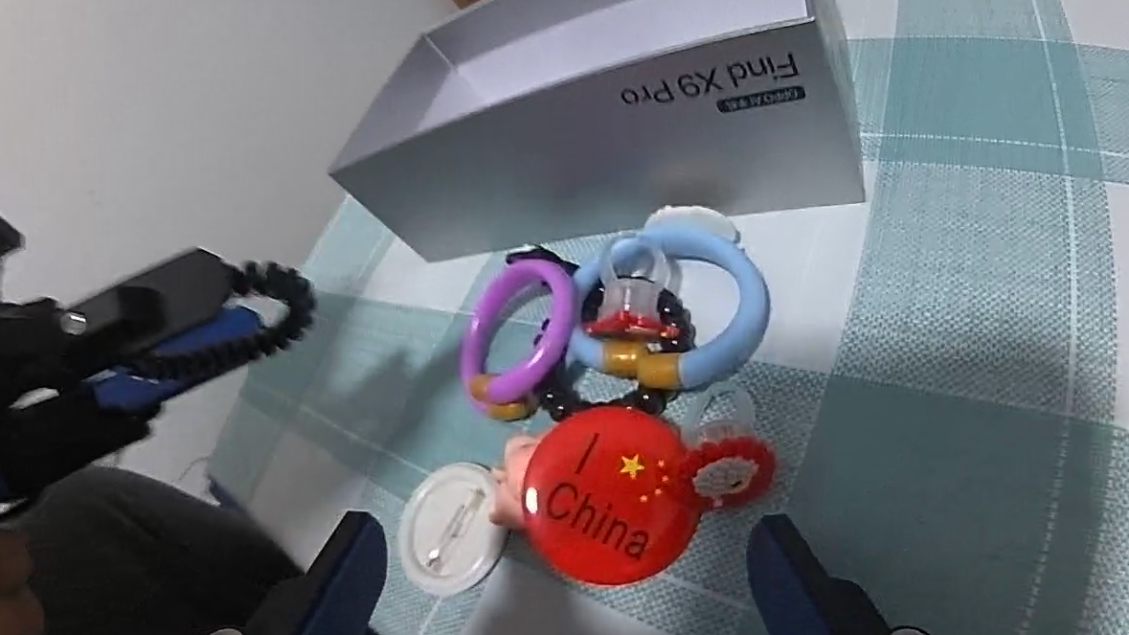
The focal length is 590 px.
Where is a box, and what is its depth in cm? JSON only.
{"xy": [679, 63], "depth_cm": 12.9}
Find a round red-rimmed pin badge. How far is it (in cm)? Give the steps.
Location: (610, 512)
Opposite edges: (587, 410), (627, 582)
Span in the image = sqrt((627 - 587)^2 + (582 - 410)^2) = 177 px
Real span: about 4.2 cm
Depth = focal length * real span / span in the image = 590 * 4.2 / 177 = 14.0 cm
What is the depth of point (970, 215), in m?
0.130
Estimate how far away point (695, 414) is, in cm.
14.4
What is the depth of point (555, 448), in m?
0.136
